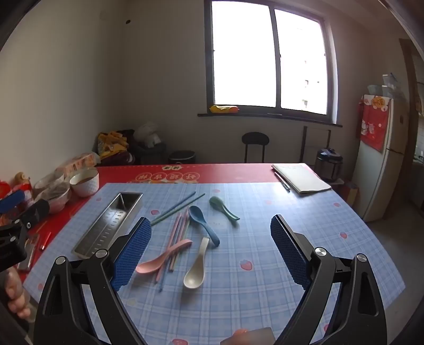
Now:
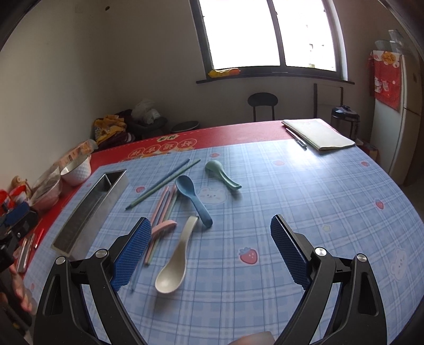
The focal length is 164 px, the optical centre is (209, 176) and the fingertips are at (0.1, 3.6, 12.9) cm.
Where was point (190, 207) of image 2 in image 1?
[201, 231]
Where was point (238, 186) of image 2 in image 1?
[237, 218]
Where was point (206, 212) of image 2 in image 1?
[215, 235]
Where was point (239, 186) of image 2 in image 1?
[238, 218]
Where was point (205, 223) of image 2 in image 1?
[215, 242]
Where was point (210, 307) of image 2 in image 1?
[223, 298]
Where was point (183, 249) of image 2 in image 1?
[201, 260]
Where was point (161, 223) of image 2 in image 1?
[179, 241]
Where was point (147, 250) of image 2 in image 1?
[171, 260]
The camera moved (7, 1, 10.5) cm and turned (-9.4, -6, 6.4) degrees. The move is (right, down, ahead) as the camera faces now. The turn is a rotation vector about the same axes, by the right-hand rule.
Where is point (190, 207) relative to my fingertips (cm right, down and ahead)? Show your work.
Match in image 1: (201, 231)
Lens distortion: small
With the camera's turn undone = (201, 231) rotated by (9.4, 6, -6.4) degrees = (223, 202)
Disparity in x = 223 - 190 = 33 px
Pixels from centre = 223 - 209 = 14 px
Depth = (focal length · move right - pixels from centre · move ahead) / disparity = (164 · 7 - 14 · 10.5) / 33 = (1148 - 147) / 33 = 1001 / 33 = 30.3 cm
Right of the camera ≈ -3.5 cm
Down from the camera ≈ 5.9 cm
From the fingertips = (right, down, depth) - fingertips = (-3.5, 5.9, 30.3) - (0.1, 3.6, 12.9) = (-3.6, 2.3, 17.4) cm
Would closing now pinch that exact spot? no
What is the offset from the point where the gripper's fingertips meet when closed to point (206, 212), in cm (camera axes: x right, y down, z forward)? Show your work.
Match in image 1: (215, 235)
Lens distortion: small
With the camera's turn undone = (215, 235) rotated by (9.4, 6, -6.4) degrees = (237, 205)
Disparity in x = 237 - 206 = 31 px
Pixels from centre = 237 - 209 = 28 px
Depth = (focal length · move right - pixels from centre · move ahead) / disparity = (164 · 7 - 28 · 10.5) / 31 = (1148 - 294) / 31 = 854 / 31 = 27.5 cm
Right of the camera = (x - centre x) · depth / focal length = (206 - 209) · 27.5 / 164 = -0.5 cm
Down from the camera = (y - centre y) · depth / focal length = (212 - 176) · 27.5 / 164 = 6.0 cm
From the fingertips = (right, down, depth) - fingertips = (-0.5, 6.0, 27.5) - (0.1, 3.6, 12.9) = (-0.6, 2.4, 14.6) cm
Would closing now pinch that exact spot? no
